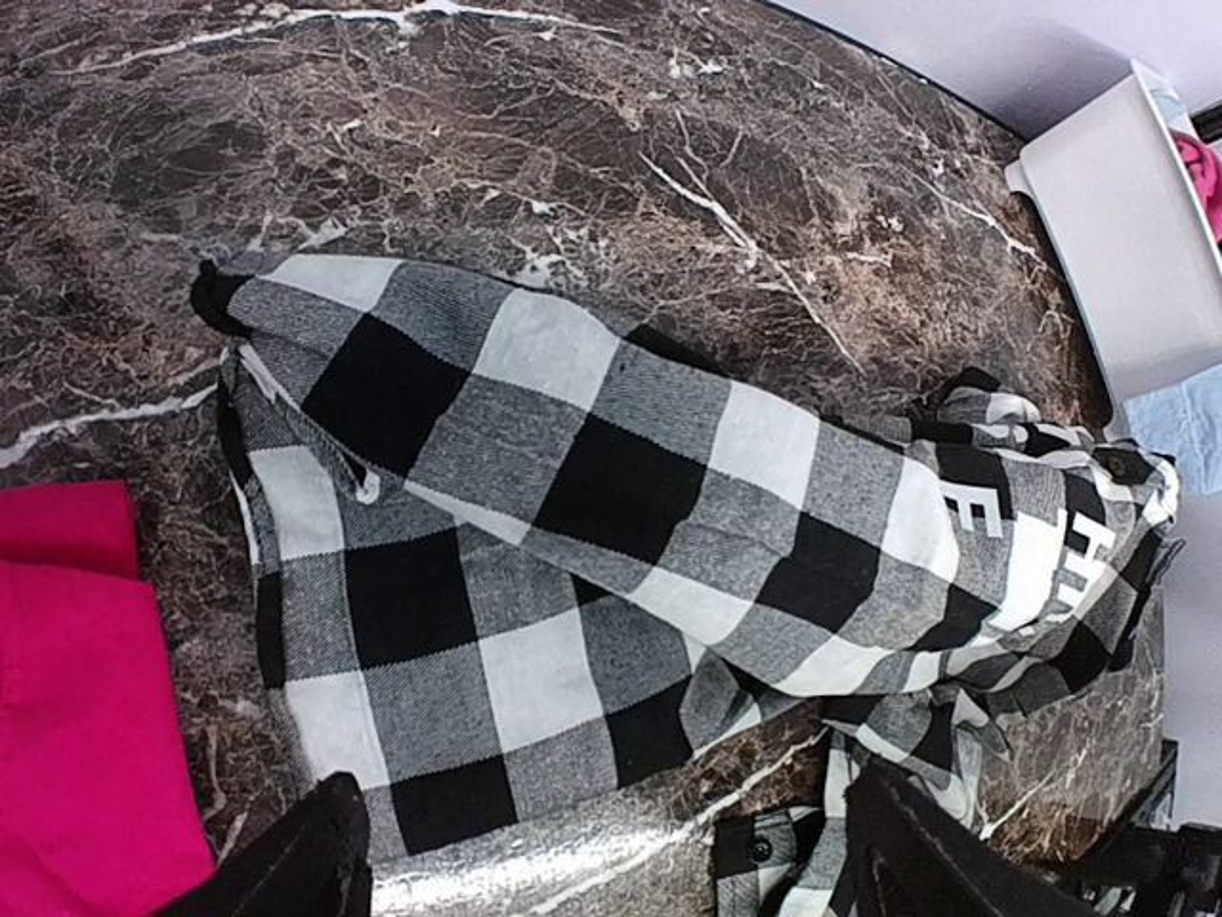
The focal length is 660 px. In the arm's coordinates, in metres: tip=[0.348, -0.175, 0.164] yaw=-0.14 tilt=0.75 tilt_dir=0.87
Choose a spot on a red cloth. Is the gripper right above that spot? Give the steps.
Red cloth: at (100, 820)
Going straight down, the gripper lands at: (442, 694)
Error right in the image: about -0.114 m
Error up in the image: about -0.041 m
Image right, in the arm's axes = (cos(yaw), sin(yaw)) = (cos(-0.14), sin(-0.14)) = (0.990, -0.140)
Image up, in the arm's axes = (-sin(yaw), cos(yaw)) = (0.140, 0.990)
Move = error right * image right + error up * image up = -0.114 * (0.990, -0.140) + (-0.041) * (0.140, 0.990) = (-0.119, -0.025) m
Target = tip + move = (0.348, -0.175) + (-0.119, -0.025) = (0.229, -0.200) m
Length of the move = sqrt((-0.119)^2 + (-0.025)^2) = 0.122 m
Lined up (within 0.02 m)? 0.122 >= 0.02, so no
